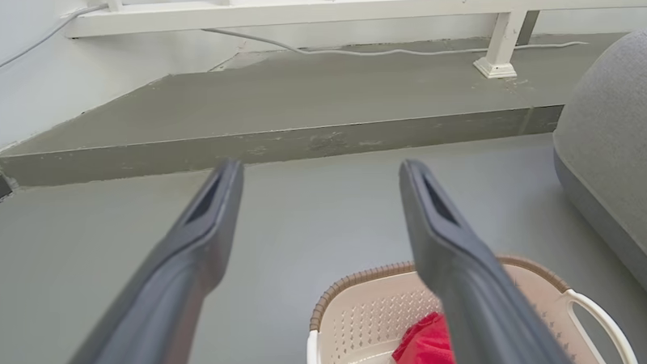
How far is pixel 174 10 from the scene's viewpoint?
0.66 m

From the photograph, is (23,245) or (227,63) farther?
(227,63)

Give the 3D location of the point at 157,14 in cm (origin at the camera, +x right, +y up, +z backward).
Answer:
(-29.1, 29.5, -65.8)

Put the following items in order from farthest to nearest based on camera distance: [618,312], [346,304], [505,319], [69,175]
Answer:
[69,175] > [618,312] > [346,304] > [505,319]

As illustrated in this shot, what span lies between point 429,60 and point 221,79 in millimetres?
497

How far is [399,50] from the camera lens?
958mm

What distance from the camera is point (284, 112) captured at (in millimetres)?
767

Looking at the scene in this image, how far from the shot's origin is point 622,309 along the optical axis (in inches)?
22.48

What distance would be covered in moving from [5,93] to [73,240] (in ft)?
0.89

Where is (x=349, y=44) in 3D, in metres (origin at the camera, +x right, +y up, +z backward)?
(0.069, 0.365, -1.020)

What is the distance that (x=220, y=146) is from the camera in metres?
0.72

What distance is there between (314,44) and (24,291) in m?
0.79

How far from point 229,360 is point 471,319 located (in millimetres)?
503

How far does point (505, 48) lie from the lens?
85.9 centimetres

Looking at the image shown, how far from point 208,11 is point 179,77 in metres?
0.23

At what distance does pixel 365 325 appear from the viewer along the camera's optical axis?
497mm

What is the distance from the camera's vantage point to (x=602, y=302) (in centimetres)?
57.6

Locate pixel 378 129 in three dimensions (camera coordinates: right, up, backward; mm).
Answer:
(107, 104, -765)

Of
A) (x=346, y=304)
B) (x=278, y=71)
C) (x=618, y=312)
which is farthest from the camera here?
(x=278, y=71)

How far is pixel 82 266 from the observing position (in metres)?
0.59

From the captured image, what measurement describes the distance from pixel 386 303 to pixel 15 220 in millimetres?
628

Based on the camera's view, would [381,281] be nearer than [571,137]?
Yes

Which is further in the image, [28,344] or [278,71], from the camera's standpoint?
[278,71]
